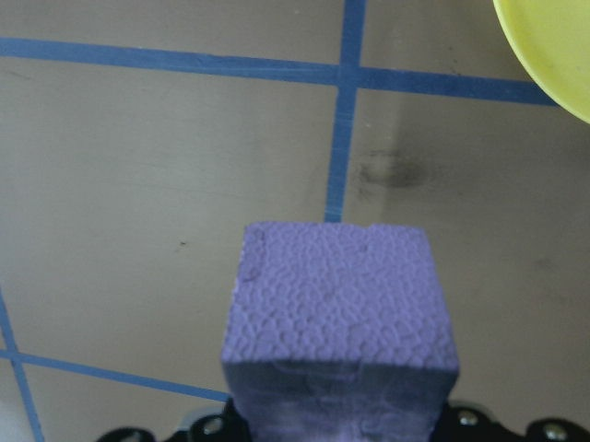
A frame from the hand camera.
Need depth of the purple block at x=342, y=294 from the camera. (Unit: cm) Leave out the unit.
11.7
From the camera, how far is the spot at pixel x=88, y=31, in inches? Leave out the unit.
8.7
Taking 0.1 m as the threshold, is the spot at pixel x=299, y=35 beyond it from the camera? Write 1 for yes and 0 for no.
1
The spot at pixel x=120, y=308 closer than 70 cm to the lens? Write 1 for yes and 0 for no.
1
